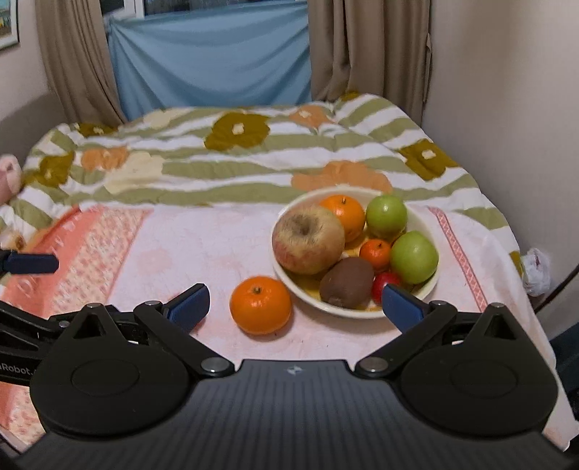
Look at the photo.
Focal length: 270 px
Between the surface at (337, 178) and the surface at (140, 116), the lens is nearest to the surface at (337, 178).
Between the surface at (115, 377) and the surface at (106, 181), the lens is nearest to the surface at (115, 377).
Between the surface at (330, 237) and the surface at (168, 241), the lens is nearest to the surface at (330, 237).
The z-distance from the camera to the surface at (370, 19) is 0.932 meters.
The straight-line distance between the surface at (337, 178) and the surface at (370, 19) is 0.843 meters.
